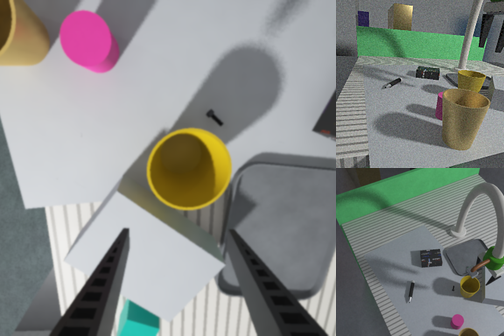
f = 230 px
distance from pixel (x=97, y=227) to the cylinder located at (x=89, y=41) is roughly 203 mm
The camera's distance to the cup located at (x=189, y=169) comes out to 328 mm.
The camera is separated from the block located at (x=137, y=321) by 340 mm.
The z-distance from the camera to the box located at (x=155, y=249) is 290 mm.
